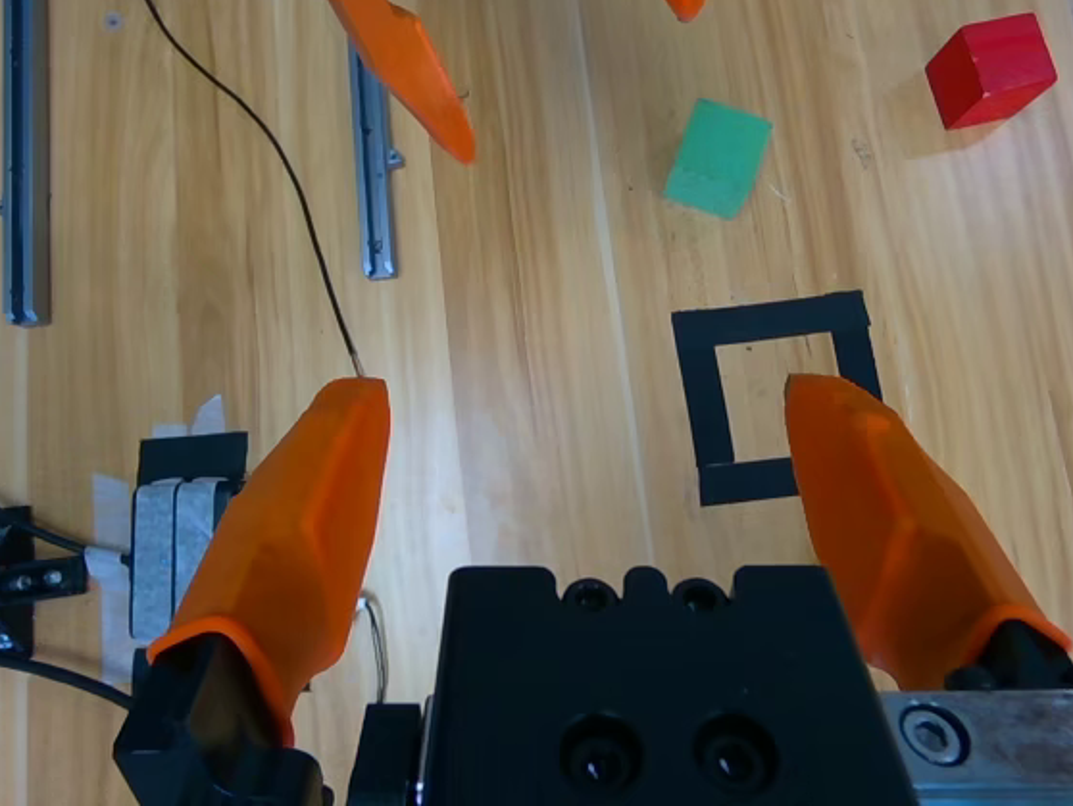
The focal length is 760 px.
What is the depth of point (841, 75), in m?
0.425
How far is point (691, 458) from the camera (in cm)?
38.9
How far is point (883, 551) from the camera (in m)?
0.109
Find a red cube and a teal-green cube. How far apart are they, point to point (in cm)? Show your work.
Red cube: at (993, 66), depth ≈ 38.1 cm
Teal-green cube: at (723, 143), depth ≈ 37.5 cm
Offset in the image plane ≈ 14.6 cm
Depth offset = 38.1 - 37.5 = 0.6 cm
Straight-line distance = √(offset in the image plane² + depth offset²) = √(14.6² + 0.6²) = 14.6 cm
